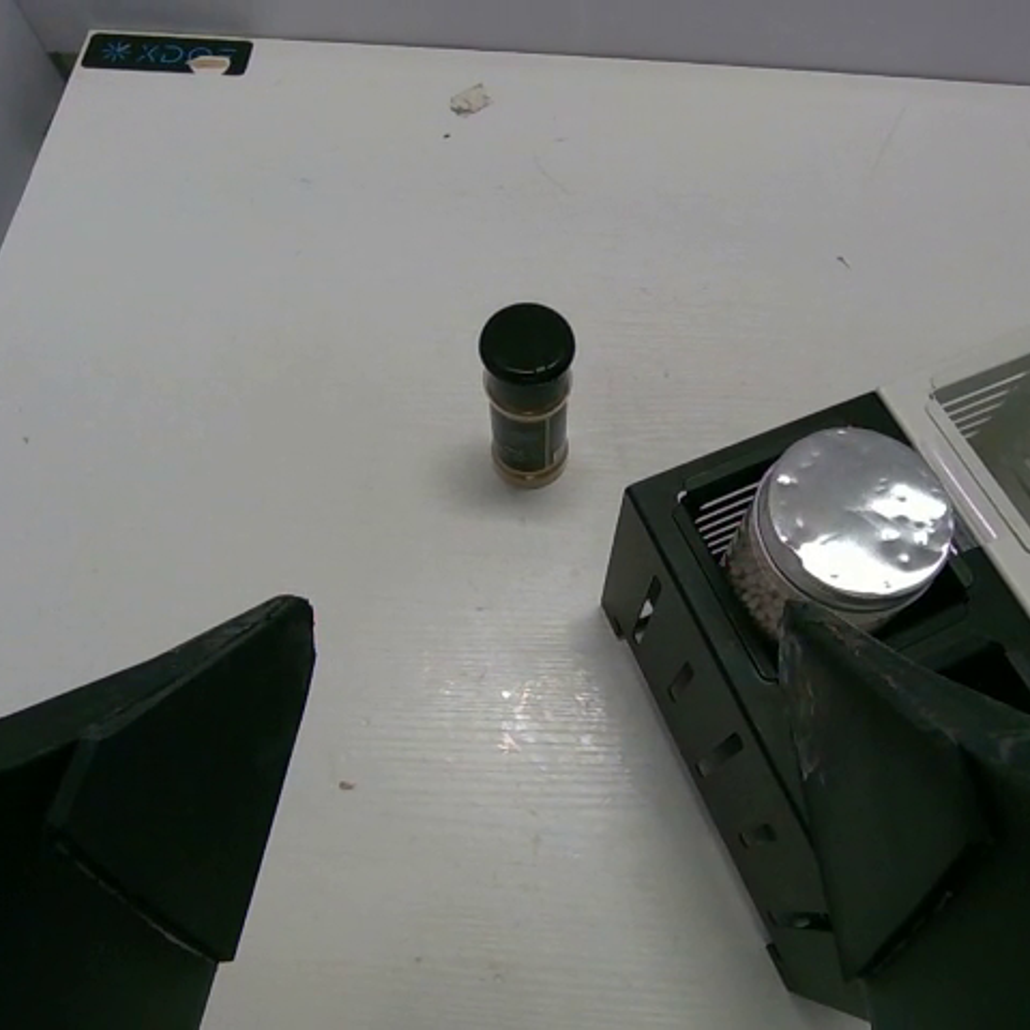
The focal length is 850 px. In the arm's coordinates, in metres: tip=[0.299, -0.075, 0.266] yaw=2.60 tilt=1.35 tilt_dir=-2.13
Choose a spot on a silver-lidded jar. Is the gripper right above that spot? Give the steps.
Silver-lidded jar: pixel (852, 516)
Spot straight below the gripper: (520, 816)
Gap right in the image ≈ 0.093 m
Gap up in the image ≈ 0.062 m
Image right, in the arm's axes = (cos(yaw), sin(yaw)) = (cos(2.60), sin(2.60)) = (-0.857, 0.516)
Image up, in the arm's axes = (-sin(yaw), cos(yaw)) = (-0.516, -0.857)
Move = gap right · image right + gap up · image up = 0.093 · (-0.857, 0.516) + 0.062 · (-0.516, -0.857) = (-0.112, -0.005) m
New position = tip + move = (0.299, -0.075) + (-0.112, -0.005) = (0.187, -0.080) m
Distance to move = √((-0.112)² + (-0.005)²) = 0.112 m
Lined up (within 0.02 m)? 0.112 ≥ 0.02, so no
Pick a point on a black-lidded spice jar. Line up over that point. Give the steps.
Black-lidded spice jar: pixel (526, 393)
Spot straight below the gripper: (520, 816)
Gap right in the image ≈ -0.004 m
Gap up in the image ≈ 0.160 m
Image right, in the arm's axes = (cos(yaw), sin(yaw)) = (cos(2.60), sin(2.60)) = (-0.857, 0.516)
Image up, in the arm's axes = (-sin(yaw), cos(yaw)) = (-0.516, -0.857)
Move = gap right · image right + gap up · image up = -0.004 · (-0.857, 0.516) + 0.160 · (-0.516, -0.857) = (-0.079, -0.139) m
New position = tip + move = (0.299, -0.075) + (-0.079, -0.139) = (0.220, -0.214) m
Distance to move = √((-0.079)² + (-0.139)²) = 0.160 m
Lined up before the move (within 0.02 m)? 0.160 ≥ 0.02, so no
